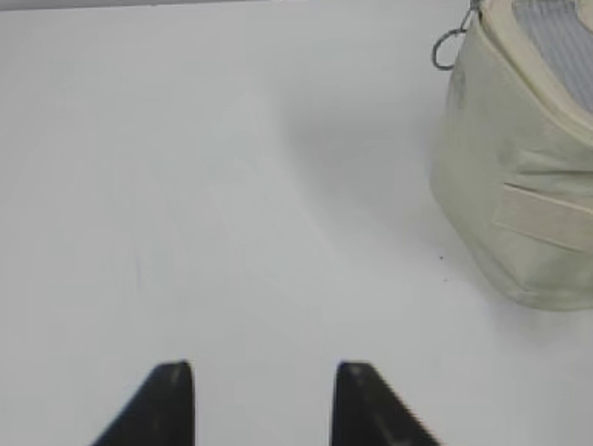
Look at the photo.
1. From the jaws, how far left or right is the bag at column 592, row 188? A rough figure will do.
right by 15 centimetres
2. how much further does the gripper need to advance to be level with the bag
A rough figure will do.
22 centimetres
